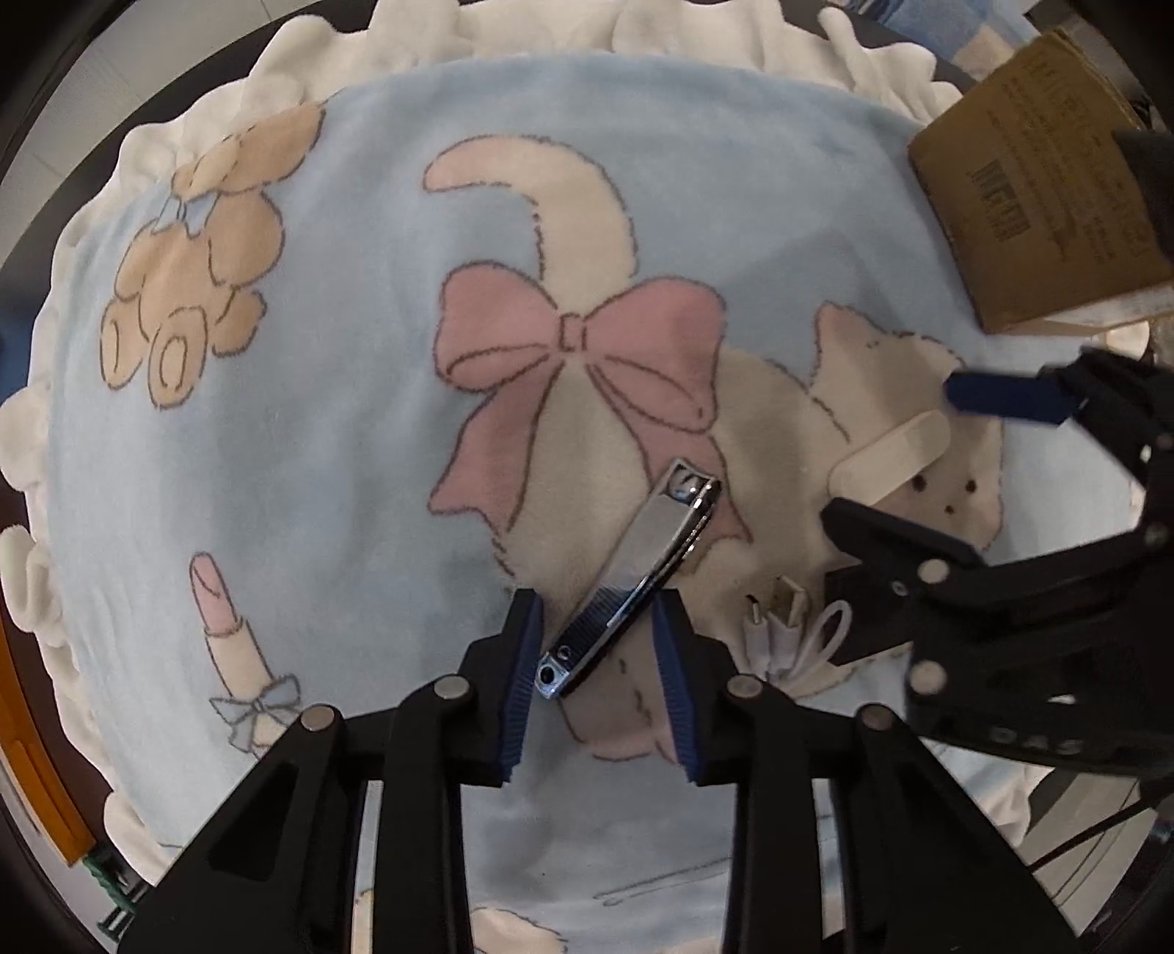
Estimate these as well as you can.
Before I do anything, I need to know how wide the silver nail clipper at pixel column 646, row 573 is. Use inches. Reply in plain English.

The physical width of the silver nail clipper at pixel column 646, row 573 comes out to 0.6 in.

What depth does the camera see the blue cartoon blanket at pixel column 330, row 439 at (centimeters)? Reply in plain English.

From the viewpoint of this photo, the blue cartoon blanket at pixel column 330, row 439 is 11.4 cm away.

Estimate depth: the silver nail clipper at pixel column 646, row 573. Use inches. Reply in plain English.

In camera coordinates, the silver nail clipper at pixel column 646, row 573 has a depth of 4.7 in.

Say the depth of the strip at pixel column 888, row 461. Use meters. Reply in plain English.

In camera coordinates, the strip at pixel column 888, row 461 has a depth of 0.131 m.

